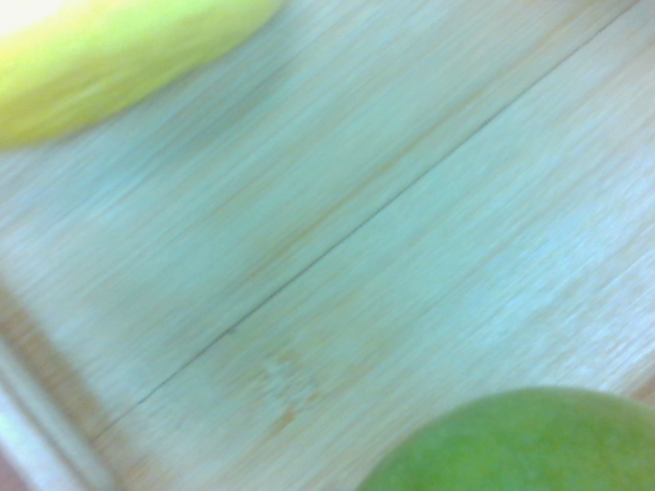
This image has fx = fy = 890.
Can you tell how far the spot at <238, 39> is from the camera?
(A) 22.1 cm (B) 13.0 cm (C) 7.7 cm
A
Can you tell how far the spot at <17, 42> is from the camera?
(A) 53.7 cm (B) 19.6 cm (C) 32.4 cm
B
Can you tell how far the spot at <170, 197> is from the camera?
(A) 14.1 cm (B) 45.1 cm (C) 7.9 cm (D) 25.2 cm
D
Can you tell how far the spot at <226, 169> is from the camera?
(A) 105.2 cm (B) 12.5 cm (C) 25.4 cm (D) 51.7 cm
C
Can you tell how far the spot at <476, 132> is from the camera?
(A) 51.3 cm (B) 7.1 cm (C) 26.5 cm (D) 13.7 cm
C
Can you tell how far the spot at <275, 172> is from the camera?
(A) 16.2 cm (B) 25.6 cm (C) 6.4 cm (D) 10.2 cm
B
From where this photo was taken, how far away is the spot at <447, 163>?
(A) 41.4 cm (B) 26.4 cm (C) 16.8 cm (D) 10.7 cm
B
Give the 3D distance separating the spot at <17, 42> and the spot at <226, 169>.
(A) 4.5 cm (B) 7.4 cm
B
